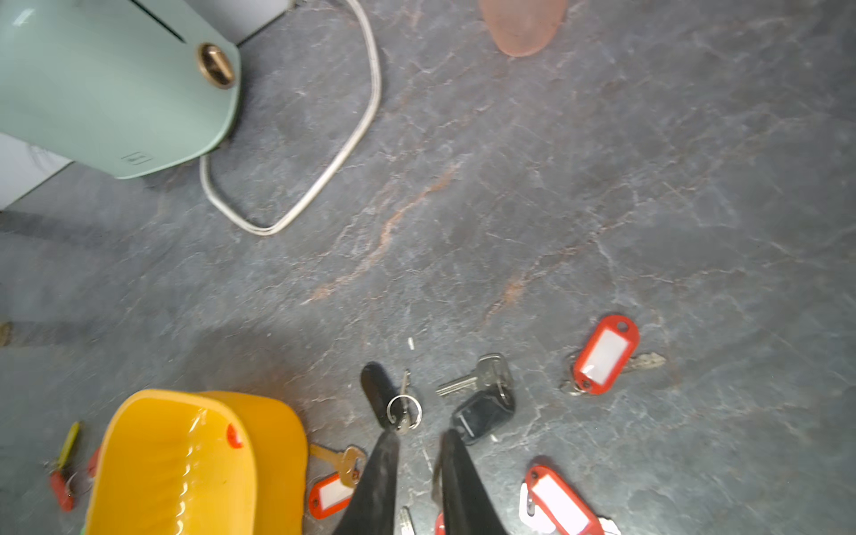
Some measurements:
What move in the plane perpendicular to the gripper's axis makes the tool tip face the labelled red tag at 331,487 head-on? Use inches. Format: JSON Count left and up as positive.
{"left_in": 2.7, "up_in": -6.3}

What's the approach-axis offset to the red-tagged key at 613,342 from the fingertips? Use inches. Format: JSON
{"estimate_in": 3.3}

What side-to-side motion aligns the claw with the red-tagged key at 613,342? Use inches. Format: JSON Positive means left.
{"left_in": -4.7}

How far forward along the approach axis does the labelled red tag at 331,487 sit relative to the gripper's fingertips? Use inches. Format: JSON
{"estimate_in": 2.9}

